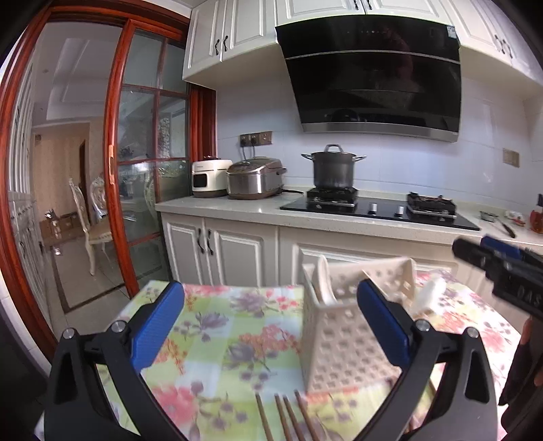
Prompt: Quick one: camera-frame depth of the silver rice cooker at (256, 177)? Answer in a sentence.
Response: The image puts the silver rice cooker at (256, 177) at a depth of 1025 millimeters.

